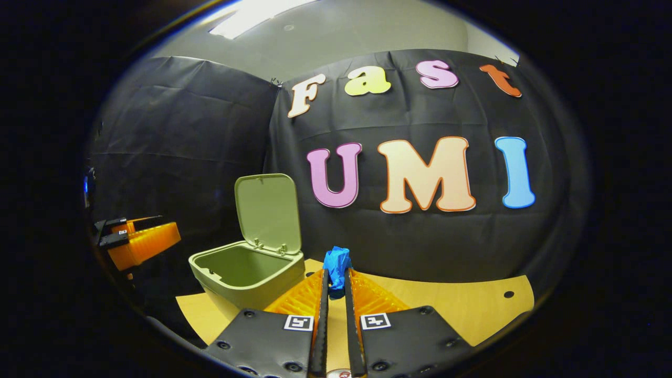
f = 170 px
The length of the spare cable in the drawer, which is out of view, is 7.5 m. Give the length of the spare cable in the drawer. 7.5 m
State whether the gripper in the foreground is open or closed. Mostly closed
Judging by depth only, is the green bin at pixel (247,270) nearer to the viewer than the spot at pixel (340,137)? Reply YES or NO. YES.
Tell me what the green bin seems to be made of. It seems to be made of plastic.
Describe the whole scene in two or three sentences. A wide fisheye view shows a gripper with orange and black fingers over a light wooden table, with a crumpled blue item at its fingertips. A green lidded bin stands on the table to the left. Black cloth hangs behind, decorated with colourful letters that spell "Fast UMI".
